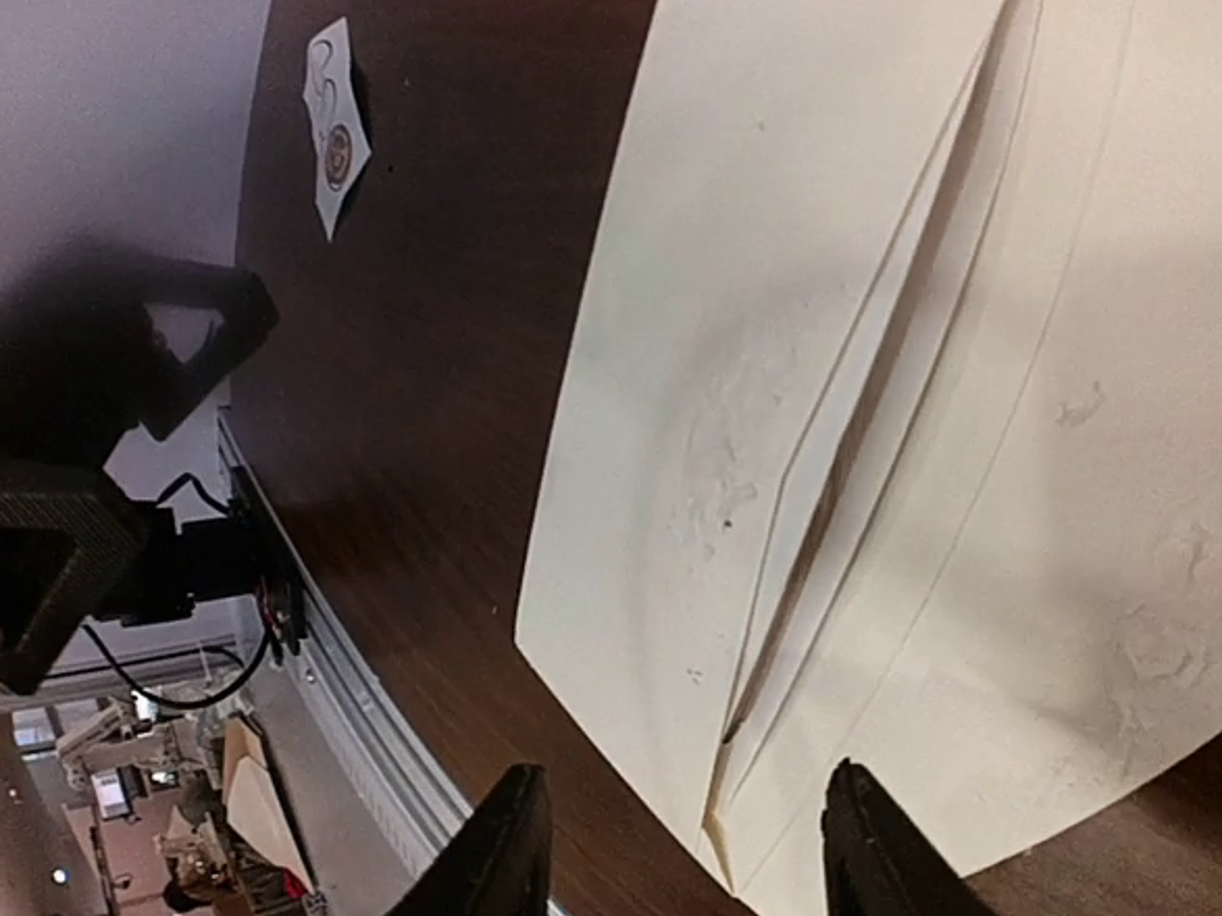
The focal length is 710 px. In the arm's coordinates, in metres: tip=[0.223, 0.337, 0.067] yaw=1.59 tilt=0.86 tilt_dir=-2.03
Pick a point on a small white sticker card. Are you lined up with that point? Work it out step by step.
Small white sticker card: at (336, 117)
Going straight down, the gripper lands at: (877, 691)
Error right in the image ~ -0.280 m
Error up in the image ~ 0.202 m
Image right, in the arm's axes = (cos(yaw), sin(yaw)) = (cos(1.59), sin(1.59)) = (-0.019, 1.000)
Image up, in the arm's axes = (-sin(yaw), cos(yaw)) = (-1.000, -0.019)
Move = error right * image right + error up * image up = -0.280 * (-0.019, 1.000) + 0.202 * (-1.000, -0.019) = (-0.197, -0.284) m
Target = tip + move = (0.223, 0.337) + (-0.197, -0.284) = (0.026, 0.053) m
Length of the move = sqrt((-0.197)**2 + (-0.284)**2) = 0.346 m
Lined up (within 0.02 m)? 0.346 >= 0.02, so no
